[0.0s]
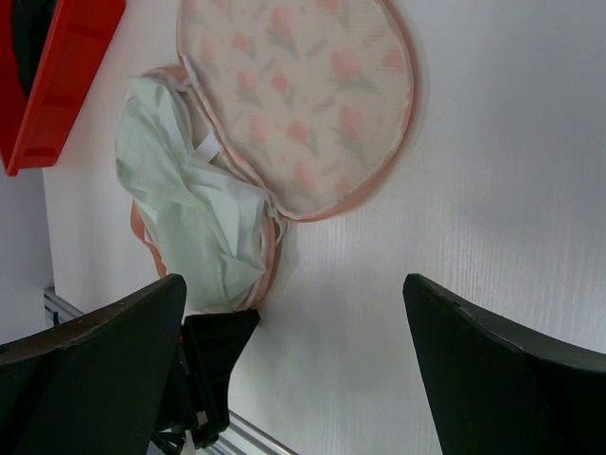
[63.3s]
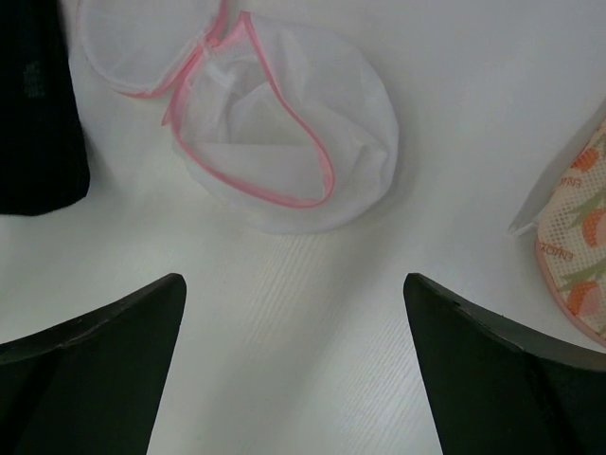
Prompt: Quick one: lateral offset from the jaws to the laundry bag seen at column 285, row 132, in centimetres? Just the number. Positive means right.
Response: -1.2

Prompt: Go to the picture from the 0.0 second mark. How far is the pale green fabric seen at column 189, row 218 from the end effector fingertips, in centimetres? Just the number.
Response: 25.8

